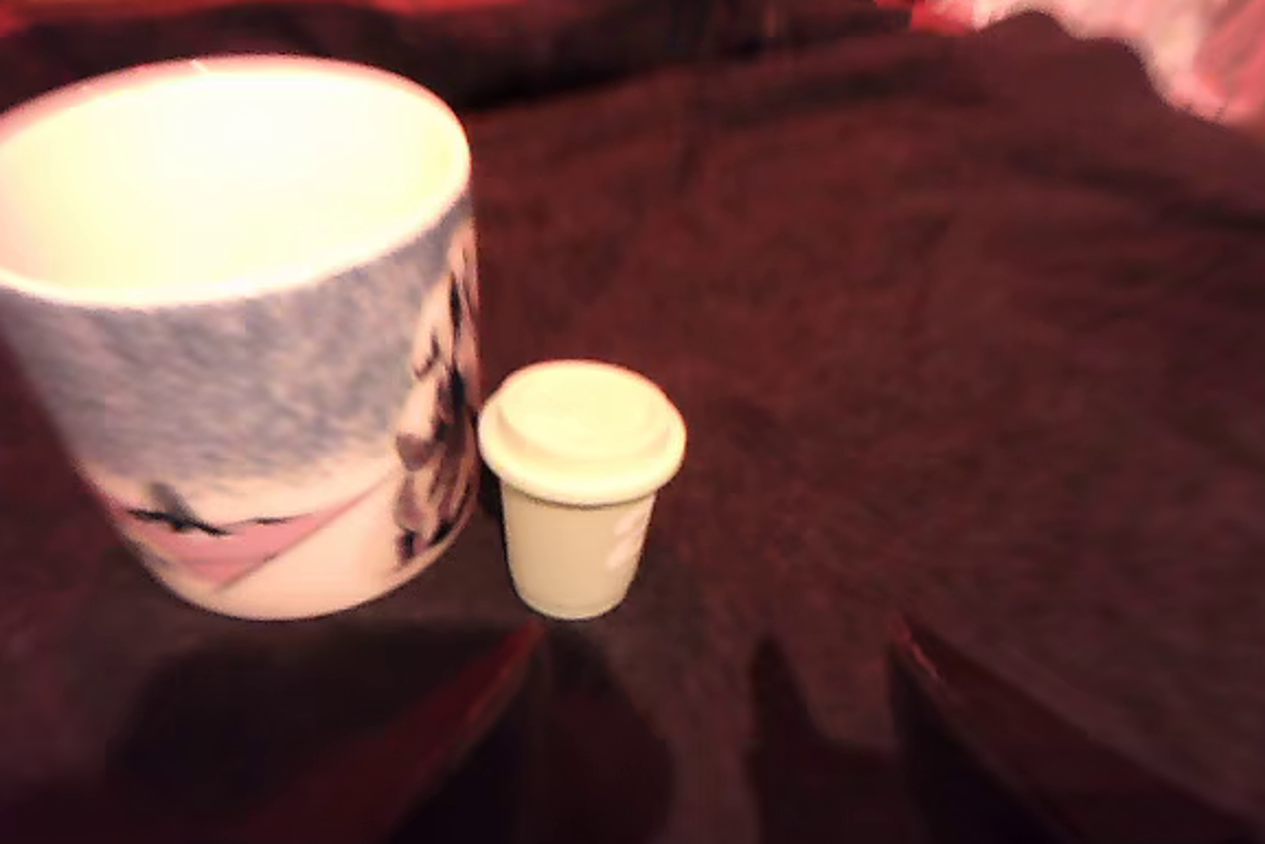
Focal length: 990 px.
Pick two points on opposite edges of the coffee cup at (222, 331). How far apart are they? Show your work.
Physical size ≈ 10.7 cm
Endpoints: (217, 58), (228, 615)
Apparent size = √((228 - 217)² + (615 - 58)²) = 557 px
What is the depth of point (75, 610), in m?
0.189
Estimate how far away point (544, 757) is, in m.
0.169
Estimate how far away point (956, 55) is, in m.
0.383
